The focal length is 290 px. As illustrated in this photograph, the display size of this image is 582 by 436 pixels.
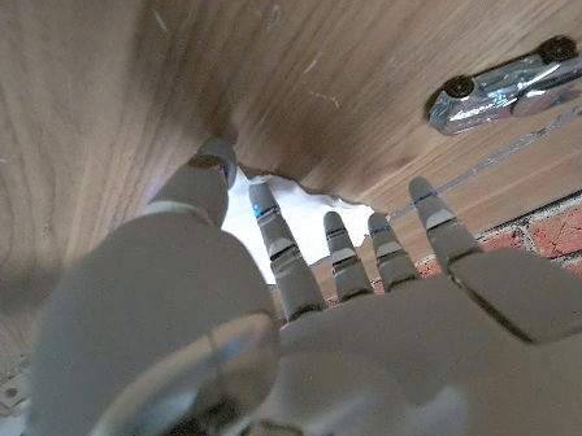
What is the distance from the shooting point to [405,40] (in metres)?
0.116

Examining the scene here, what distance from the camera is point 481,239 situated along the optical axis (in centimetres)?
45.3

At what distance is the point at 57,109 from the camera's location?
0.372 feet

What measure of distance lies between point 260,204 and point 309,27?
8.0cm

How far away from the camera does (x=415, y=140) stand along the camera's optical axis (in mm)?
177

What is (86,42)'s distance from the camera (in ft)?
0.313

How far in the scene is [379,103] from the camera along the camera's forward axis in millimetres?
143

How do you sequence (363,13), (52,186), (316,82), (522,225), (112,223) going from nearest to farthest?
(363,13)
(316,82)
(52,186)
(112,223)
(522,225)

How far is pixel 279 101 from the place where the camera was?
0.426 ft

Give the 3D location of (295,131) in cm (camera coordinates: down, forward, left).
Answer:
(-4.0, 14.8, -0.3)

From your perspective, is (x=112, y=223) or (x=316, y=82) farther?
(x=112, y=223)

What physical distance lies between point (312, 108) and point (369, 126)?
0.038 metres

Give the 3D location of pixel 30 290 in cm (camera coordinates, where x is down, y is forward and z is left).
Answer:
(5.4, 25.1, 20.8)

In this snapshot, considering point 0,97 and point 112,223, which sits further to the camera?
point 112,223

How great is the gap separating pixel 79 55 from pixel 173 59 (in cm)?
2.7

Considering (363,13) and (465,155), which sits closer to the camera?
(363,13)

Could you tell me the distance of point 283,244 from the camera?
136mm

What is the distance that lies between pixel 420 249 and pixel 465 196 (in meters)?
0.187

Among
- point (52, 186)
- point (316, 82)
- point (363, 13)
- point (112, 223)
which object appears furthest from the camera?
point (112, 223)

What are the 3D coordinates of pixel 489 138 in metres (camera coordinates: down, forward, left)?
(-0.051, 0.194, -0.139)

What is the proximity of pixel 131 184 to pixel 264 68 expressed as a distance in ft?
0.304

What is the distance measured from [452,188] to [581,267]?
10.62 inches

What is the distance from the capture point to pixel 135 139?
133 mm
